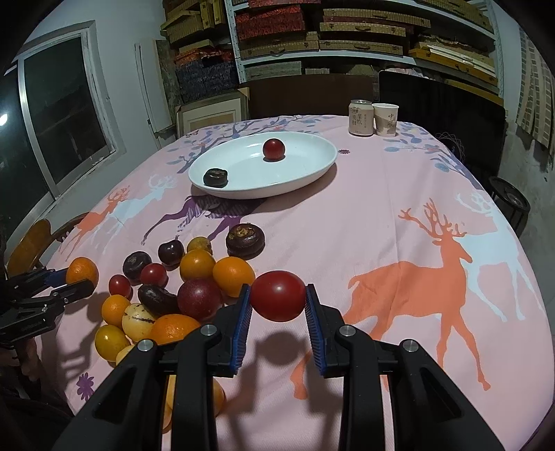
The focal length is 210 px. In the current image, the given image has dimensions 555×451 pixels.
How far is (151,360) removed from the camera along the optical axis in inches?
2.12

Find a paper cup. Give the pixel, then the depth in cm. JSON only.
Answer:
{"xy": [385, 119], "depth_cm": 42.5}

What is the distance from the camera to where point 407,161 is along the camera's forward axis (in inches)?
13.40

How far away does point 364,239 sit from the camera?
21.6 centimetres

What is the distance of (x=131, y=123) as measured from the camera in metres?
1.094

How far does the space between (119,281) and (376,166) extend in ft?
1.385

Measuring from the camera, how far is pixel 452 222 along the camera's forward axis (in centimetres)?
21.5

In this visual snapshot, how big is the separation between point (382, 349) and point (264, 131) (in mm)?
615

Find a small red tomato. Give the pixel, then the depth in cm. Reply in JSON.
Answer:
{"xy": [278, 295], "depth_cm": 10.8}

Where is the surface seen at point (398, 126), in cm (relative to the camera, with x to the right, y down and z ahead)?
(36.2, -33.5, 51.4)

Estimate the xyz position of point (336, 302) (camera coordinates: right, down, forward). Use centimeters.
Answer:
(4.9, 5.5, 16.9)

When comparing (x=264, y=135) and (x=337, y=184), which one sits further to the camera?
(x=264, y=135)

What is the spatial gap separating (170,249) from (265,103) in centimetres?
137.0

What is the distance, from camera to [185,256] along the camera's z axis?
193 mm

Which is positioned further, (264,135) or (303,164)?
(264,135)

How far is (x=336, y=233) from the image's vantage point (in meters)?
0.230

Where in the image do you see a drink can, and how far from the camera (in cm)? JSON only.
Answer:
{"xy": [360, 117], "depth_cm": 43.3}

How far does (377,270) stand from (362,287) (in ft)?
0.083

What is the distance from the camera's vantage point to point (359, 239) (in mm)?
217

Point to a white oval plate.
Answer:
(312, 166)

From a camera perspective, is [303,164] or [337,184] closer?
[337,184]
